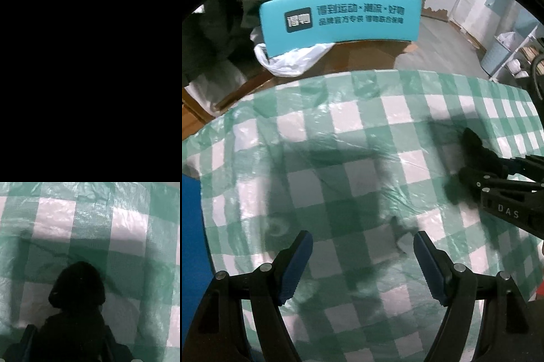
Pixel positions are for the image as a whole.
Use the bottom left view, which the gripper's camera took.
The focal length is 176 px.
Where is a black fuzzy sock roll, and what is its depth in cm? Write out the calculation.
Pixel: (74, 318)
Edges: (40, 328), (105, 331)
Apparent size = sqrt((105 - 40)^2 + (331 - 328)^2) = 65 px
Physical size: about 3.9 cm
Distance from the camera = focal length * physical size / apparent size = 176 * 3.9 / 65 = 10.6 cm
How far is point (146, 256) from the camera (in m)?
0.126
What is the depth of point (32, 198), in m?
0.129
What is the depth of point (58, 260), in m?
0.129
